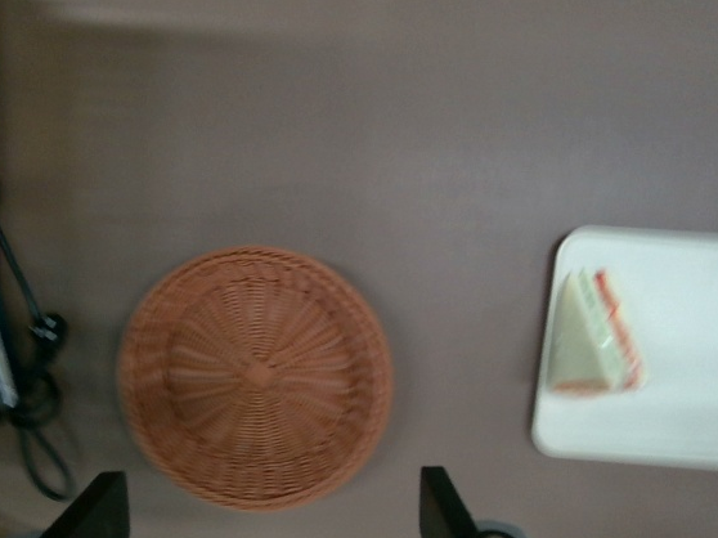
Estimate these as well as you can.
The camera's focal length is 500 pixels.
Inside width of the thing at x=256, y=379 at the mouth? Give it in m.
0.275
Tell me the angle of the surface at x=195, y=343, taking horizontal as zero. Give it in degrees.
5
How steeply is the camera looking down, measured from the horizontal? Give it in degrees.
87
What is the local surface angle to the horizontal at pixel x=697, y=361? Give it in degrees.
0
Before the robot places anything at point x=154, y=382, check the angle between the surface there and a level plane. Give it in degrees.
56
